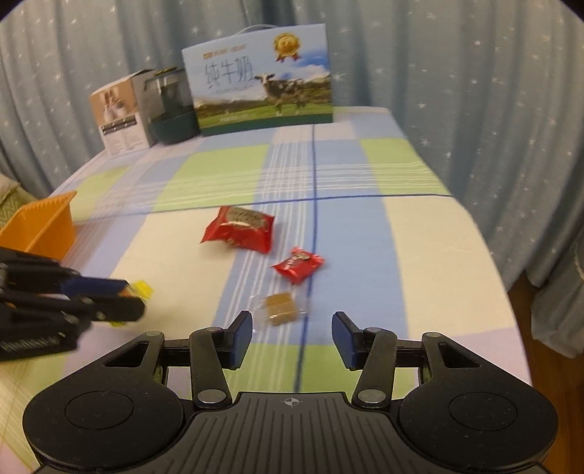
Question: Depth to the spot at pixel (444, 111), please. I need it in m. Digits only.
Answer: 0.590

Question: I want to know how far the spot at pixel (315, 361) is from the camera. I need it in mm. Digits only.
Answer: 175

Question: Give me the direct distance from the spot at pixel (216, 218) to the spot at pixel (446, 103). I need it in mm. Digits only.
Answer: 690

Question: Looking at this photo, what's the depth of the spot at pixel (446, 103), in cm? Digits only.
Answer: 56.9

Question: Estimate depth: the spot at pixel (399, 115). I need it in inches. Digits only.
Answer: 24.9

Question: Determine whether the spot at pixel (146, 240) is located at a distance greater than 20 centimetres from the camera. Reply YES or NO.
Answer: YES

